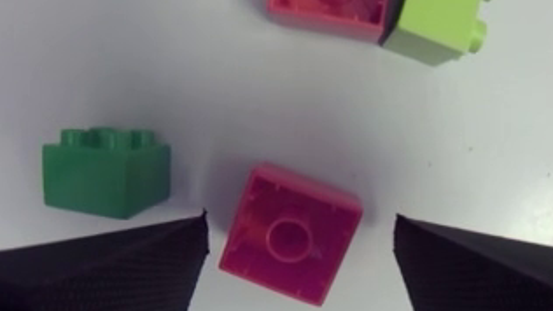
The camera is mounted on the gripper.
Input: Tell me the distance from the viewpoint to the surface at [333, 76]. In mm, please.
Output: 123 mm
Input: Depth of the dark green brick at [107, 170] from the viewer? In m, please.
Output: 0.10 m
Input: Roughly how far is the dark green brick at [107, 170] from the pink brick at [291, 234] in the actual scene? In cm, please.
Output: 5 cm
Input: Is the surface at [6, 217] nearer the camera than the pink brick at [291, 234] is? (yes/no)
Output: no
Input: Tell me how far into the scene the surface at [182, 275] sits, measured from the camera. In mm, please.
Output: 102 mm
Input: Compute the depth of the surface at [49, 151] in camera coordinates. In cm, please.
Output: 11 cm
